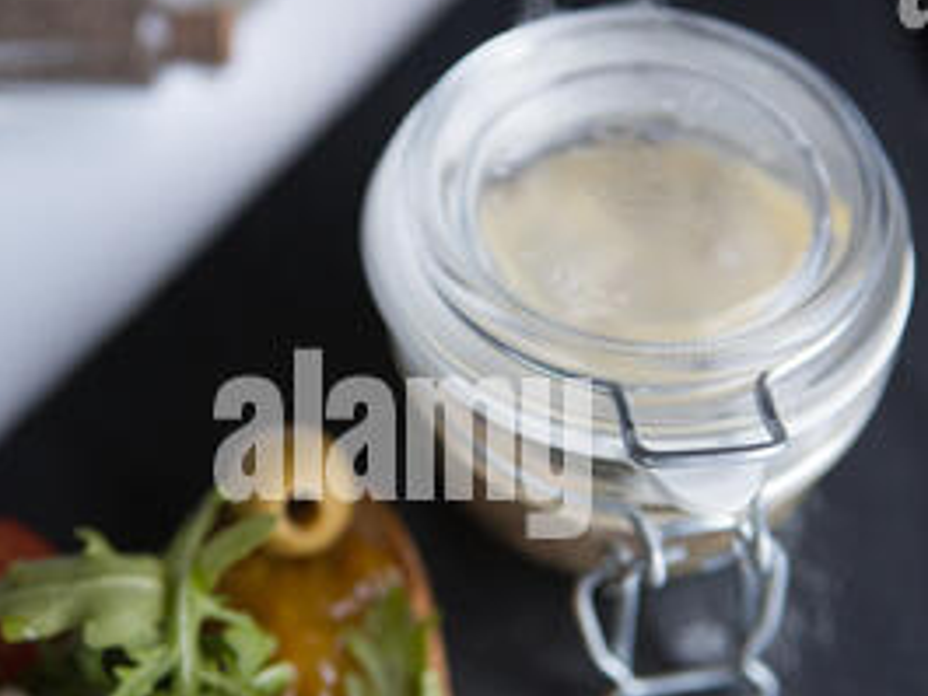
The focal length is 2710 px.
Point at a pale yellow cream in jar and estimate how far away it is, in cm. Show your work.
Location: (646, 239)
Edges: (481, 232), (810, 243)
Span in the image = √((810 − 481)² + (243 − 232)²) = 329 px
Physical span ≈ 4.7 cm
Depth = focal length × physical span / span in the image = 2710 × 4.7 / 329 = 38.7 cm
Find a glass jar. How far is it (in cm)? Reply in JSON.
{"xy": [646, 313], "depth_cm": 37.9}
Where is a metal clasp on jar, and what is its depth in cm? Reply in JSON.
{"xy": [684, 683], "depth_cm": 41.4}
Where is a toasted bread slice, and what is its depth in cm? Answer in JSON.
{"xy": [425, 610], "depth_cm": 39.6}
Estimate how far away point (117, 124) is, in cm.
46.6
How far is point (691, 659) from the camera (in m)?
0.417
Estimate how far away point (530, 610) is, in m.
0.421
